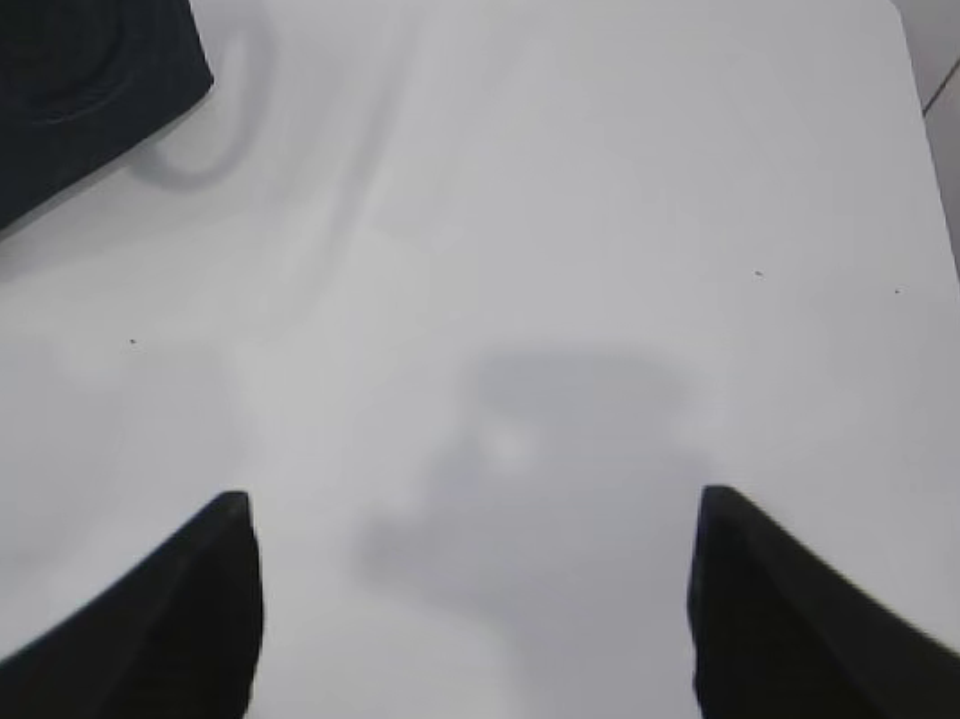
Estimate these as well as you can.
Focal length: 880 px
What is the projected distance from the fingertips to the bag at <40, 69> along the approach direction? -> 26.5 centimeters
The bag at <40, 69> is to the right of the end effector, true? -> no
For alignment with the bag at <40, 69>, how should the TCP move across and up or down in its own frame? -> left 16.2 centimeters and up 3.5 centimeters
